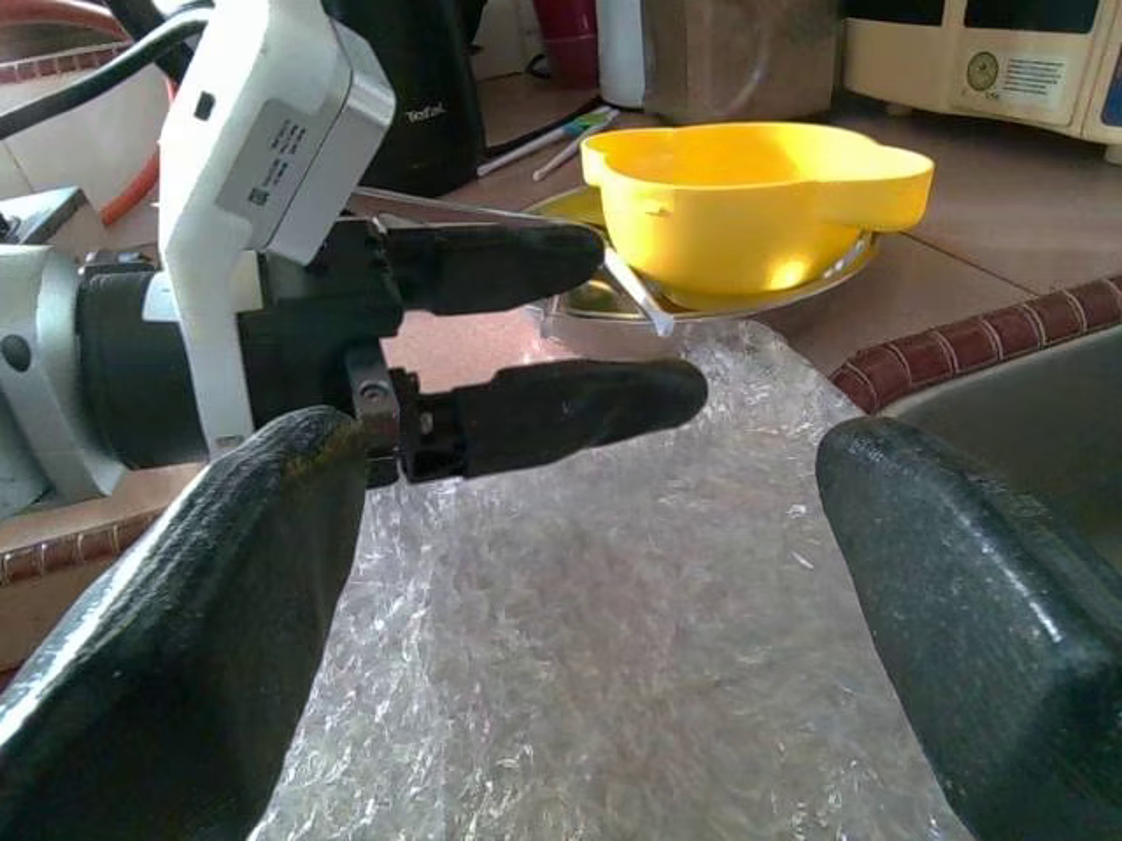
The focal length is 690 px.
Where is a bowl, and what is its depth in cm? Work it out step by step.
Pixel: (730, 211)
Edge pixels: (607, 224), (926, 202)
Span in the image = √((926 − 607)² + (224 − 202)²) = 320 px
True span ≈ 10.9 cm
Depth = focal length × true span ÷ span in the image = 690 × 10.9 ÷ 320 = 23.5 cm
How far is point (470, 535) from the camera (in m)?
0.176
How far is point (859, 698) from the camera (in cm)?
12.1
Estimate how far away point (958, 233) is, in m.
0.318
